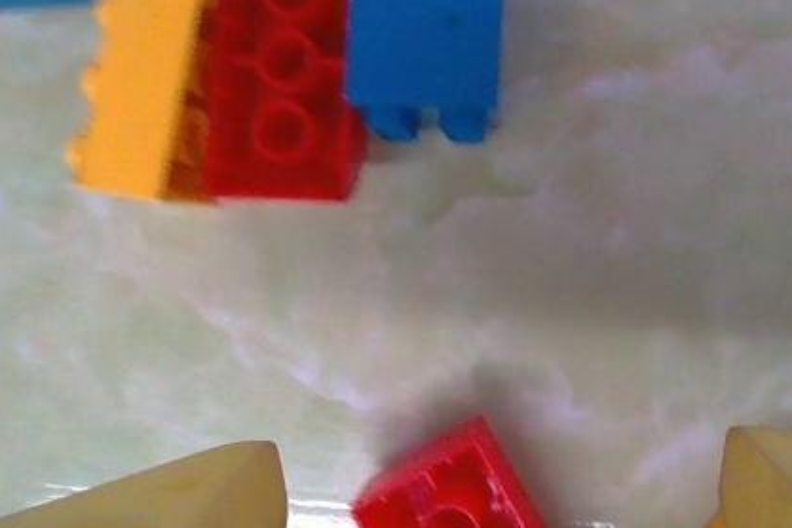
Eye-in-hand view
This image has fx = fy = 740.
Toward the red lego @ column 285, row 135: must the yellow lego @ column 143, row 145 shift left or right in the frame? Right.
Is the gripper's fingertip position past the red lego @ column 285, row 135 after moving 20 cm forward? Yes.
